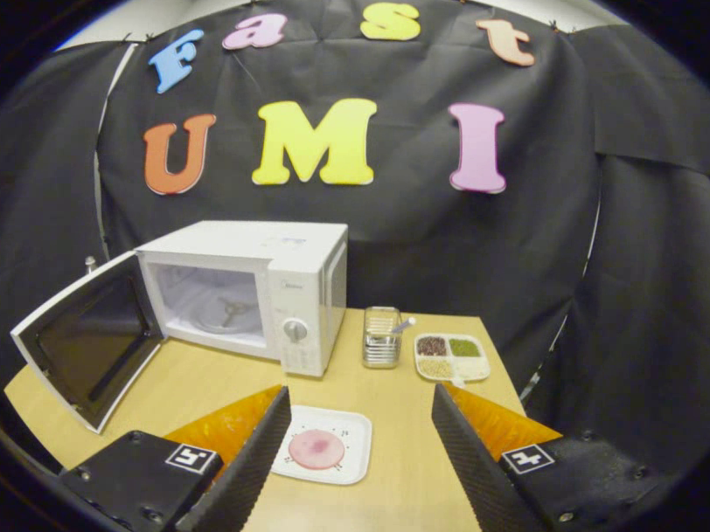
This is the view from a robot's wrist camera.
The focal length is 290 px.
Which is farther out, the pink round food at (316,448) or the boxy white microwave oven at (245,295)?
The boxy white microwave oven.
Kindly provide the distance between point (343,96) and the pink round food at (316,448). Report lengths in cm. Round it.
94 centimeters.
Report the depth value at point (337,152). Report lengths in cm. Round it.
75 centimeters.
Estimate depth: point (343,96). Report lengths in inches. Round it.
27 inches.
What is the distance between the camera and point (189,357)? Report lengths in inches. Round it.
20 inches.
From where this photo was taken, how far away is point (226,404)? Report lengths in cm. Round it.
41 centimeters.
